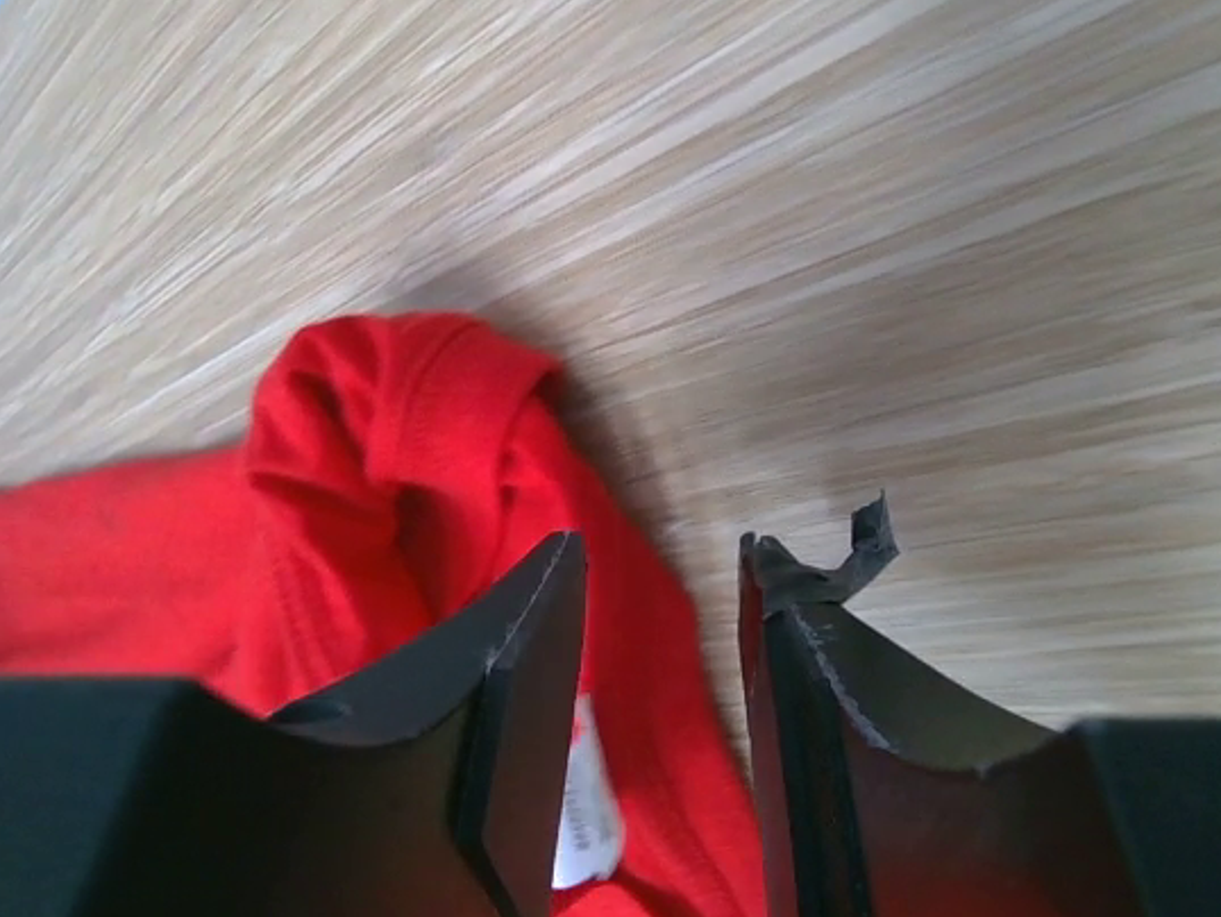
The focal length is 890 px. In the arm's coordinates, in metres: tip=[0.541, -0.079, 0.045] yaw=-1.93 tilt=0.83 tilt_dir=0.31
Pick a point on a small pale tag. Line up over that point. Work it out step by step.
Small pale tag: pixel (593, 831)
Where the gripper would land: (737, 510)
Gap right in the image ≈ -0.026 m
Gap up in the image ≈ -0.076 m
Image right, in the arm's axes = (cos(yaw), sin(yaw)) = (cos(-1.93), sin(-1.93)) = (-0.352, -0.936)
Image up, in the arm's axes = (-sin(yaw), cos(yaw)) = (0.936, -0.352)
Move = gap right × image right + gap up × image up = -0.026 × (-0.352, -0.936) + (-0.076) × (0.936, -0.352) = (-0.062, 0.051) m
Target = tip + move = (0.541, -0.079) + (-0.062, 0.051) = (0.479, -0.028) m
Length of the move = √((-0.062)² + 0.051²) = 0.080 m
Lined up to begin with (within 0.02 m)? 0.080 ≥ 0.02, so no
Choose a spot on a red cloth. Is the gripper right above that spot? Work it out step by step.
Red cloth: pixel (407, 461)
Where the gripper would land: (737, 510)
Gap right in the image ≈ -0.065 m
Gap up in the image ≈ 0.005 m
Image right, in the arm's axes = (cos(yaw), sin(yaw)) = (cos(-1.93), sin(-1.93)) = (-0.352, -0.936)
Image up, in the arm's axes = (-sin(yaw), cos(yaw)) = (0.936, -0.352)
Move = gap right × image right + gap up × image up = -0.065 × (-0.352, -0.936) + 0.005 × (0.936, -0.352) = (0.028, 0.059) m
Target = tip + move = (0.541, -0.079) + (0.028, 0.059) = (0.569, -0.020) m
Length of the move = √(0.028² + 0.059²) = 0.065 m
Lined up (within 0.02 m)? 0.065 ≥ 0.02, so no
